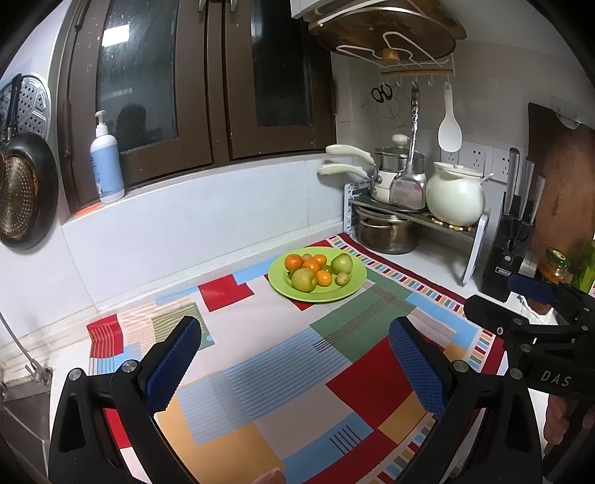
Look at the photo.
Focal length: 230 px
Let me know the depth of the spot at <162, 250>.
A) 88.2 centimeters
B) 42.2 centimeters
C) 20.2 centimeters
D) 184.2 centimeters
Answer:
B
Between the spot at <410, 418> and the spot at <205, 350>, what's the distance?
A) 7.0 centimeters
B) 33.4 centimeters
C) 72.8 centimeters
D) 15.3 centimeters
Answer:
B
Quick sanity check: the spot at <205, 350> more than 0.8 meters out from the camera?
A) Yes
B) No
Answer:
B
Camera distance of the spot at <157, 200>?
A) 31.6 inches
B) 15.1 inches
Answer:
B
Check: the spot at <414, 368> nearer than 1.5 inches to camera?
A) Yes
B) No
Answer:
B
